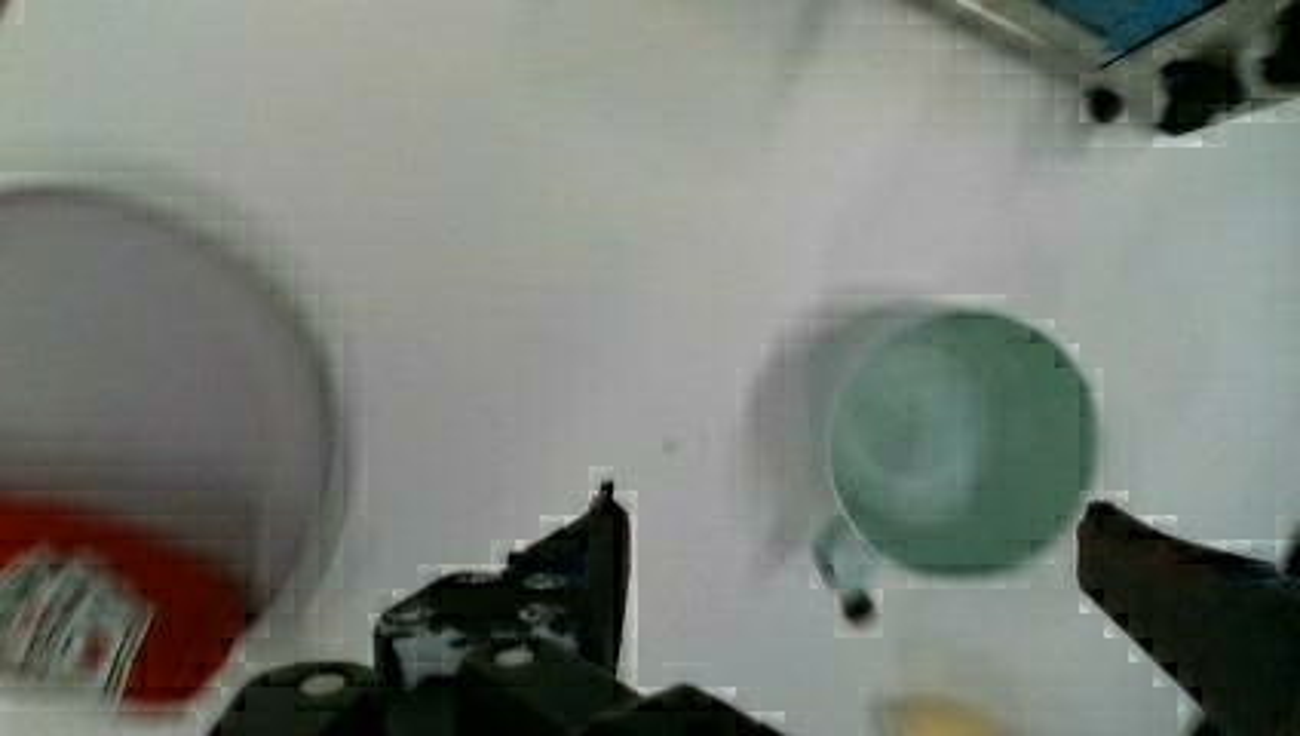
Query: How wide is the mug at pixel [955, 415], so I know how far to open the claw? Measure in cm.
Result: 12.4
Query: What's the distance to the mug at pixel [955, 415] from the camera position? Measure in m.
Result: 0.448
